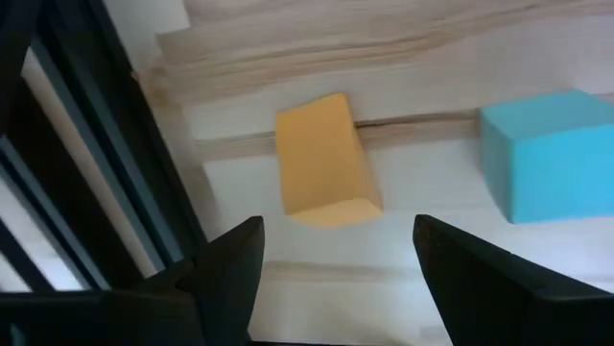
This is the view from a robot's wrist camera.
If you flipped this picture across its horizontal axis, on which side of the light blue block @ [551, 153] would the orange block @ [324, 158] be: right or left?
left
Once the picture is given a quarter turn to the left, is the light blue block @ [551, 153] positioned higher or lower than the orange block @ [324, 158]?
higher
